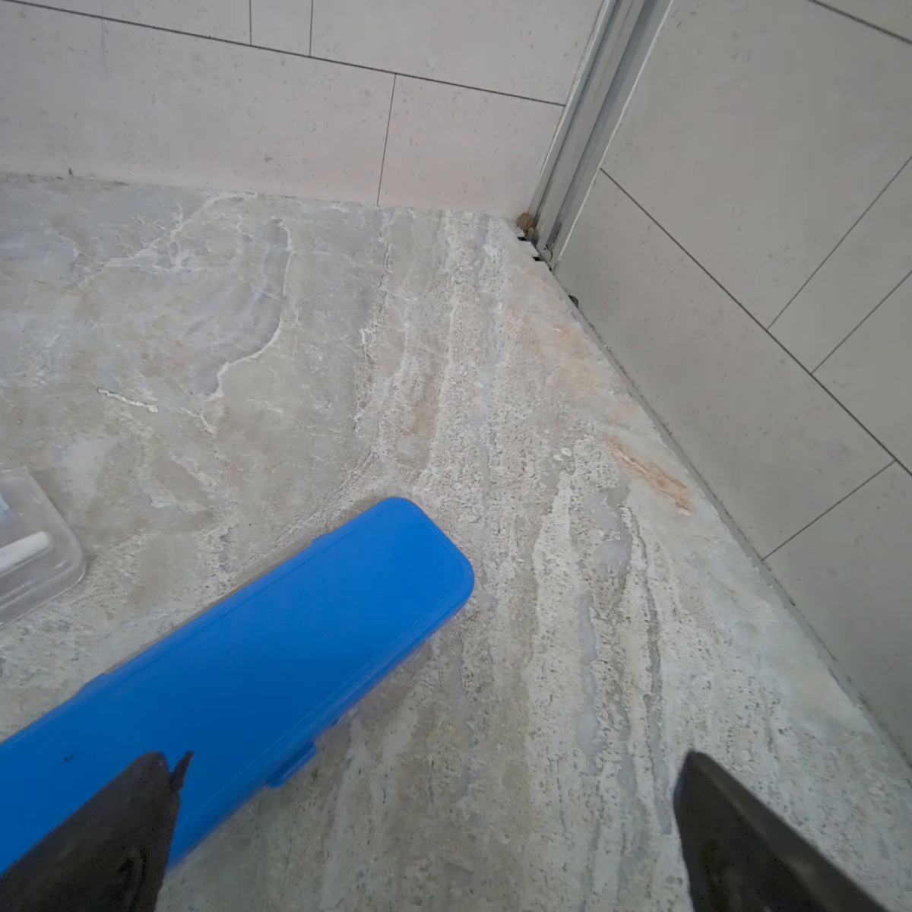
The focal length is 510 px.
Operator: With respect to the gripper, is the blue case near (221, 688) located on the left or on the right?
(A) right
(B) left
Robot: B
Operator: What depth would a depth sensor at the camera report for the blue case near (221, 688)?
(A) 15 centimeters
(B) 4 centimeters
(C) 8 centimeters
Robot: A
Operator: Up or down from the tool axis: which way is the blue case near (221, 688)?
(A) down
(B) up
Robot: A
